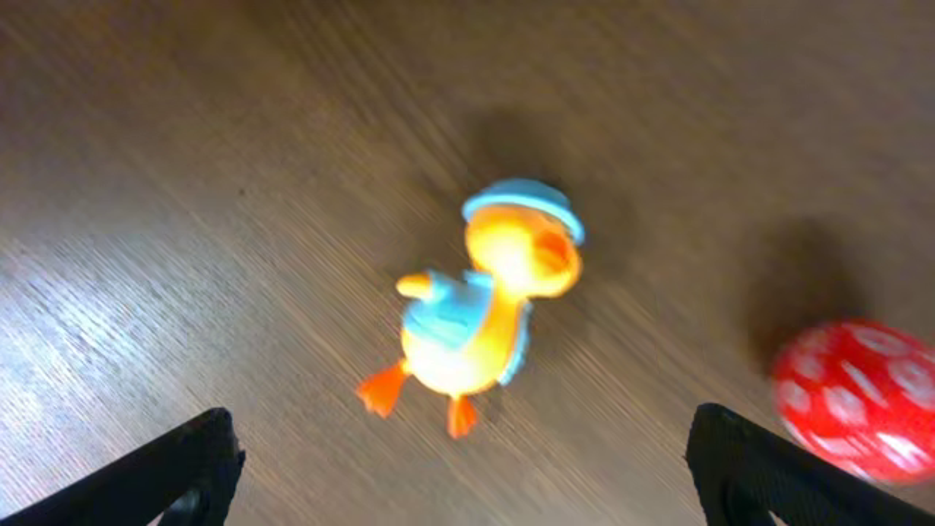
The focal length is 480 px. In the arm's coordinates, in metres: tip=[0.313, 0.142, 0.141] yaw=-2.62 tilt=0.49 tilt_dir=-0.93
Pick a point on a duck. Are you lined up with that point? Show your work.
Duck: at (465, 316)
Where the gripper would land: (483, 352)
Gap right in the picture ≈ -0.008 m
Gap up in the picture ≈ 0.015 m
Picture right, in the arm's axes = (cos(yaw), sin(yaw)) = (cos(-2.62), sin(-2.62)) = (-0.867, -0.498)
Picture up, in the arm's axes = (-sin(yaw), cos(yaw)) = (0.498, -0.867)
Move = gap right × picture right + gap up × picture up = -0.008 × (-0.867, -0.498) + 0.015 × (0.498, -0.867) = (0.014, -0.009) m
Target = tip + move = (0.313, 0.142) + (0.014, -0.009) = (0.327, 0.133) m
Distance to move = √(0.014² + (-0.009)²) = 0.017 m
Lined up (within 0.02 m)? 0.017 < 0.02, so yes
